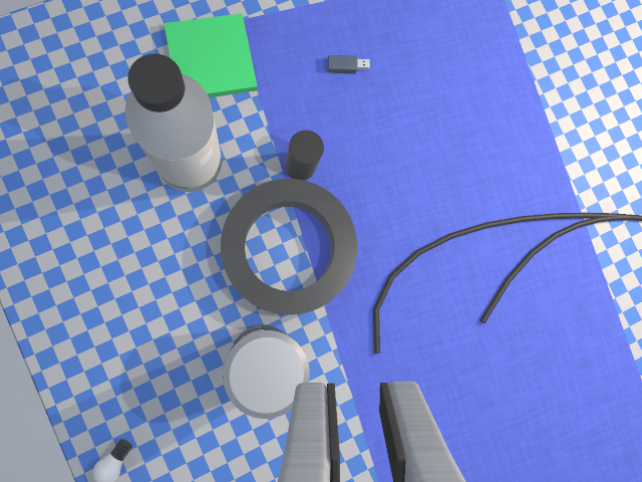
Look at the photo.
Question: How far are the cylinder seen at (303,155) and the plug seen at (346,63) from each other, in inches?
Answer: About 4.7 inches.

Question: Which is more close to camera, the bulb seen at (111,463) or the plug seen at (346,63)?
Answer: The bulb.

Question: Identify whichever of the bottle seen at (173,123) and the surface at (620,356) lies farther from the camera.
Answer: The surface at (620,356).

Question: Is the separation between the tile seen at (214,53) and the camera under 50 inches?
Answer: Yes.

